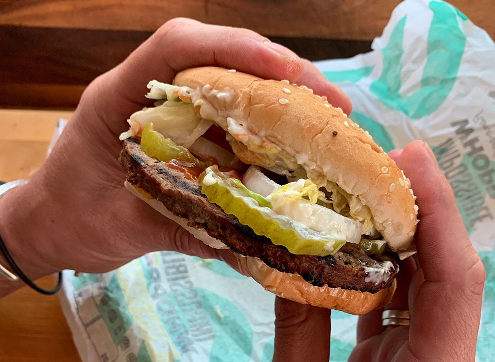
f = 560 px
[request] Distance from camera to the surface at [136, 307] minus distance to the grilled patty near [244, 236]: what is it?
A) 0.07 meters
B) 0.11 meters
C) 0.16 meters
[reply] B) 0.11 meters
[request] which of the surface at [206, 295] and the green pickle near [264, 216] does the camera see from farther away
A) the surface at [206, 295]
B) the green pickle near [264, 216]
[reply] A) the surface at [206, 295]
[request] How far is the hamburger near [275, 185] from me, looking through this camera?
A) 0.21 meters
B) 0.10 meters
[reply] A) 0.21 meters
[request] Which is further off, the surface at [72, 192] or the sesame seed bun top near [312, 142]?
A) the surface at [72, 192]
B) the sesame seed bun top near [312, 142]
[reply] A) the surface at [72, 192]
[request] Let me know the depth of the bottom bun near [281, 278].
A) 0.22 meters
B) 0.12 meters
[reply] A) 0.22 meters
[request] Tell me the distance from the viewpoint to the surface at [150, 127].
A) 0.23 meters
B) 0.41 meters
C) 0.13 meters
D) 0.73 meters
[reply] A) 0.23 meters
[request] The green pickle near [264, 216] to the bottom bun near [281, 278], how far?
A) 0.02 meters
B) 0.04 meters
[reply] B) 0.04 meters
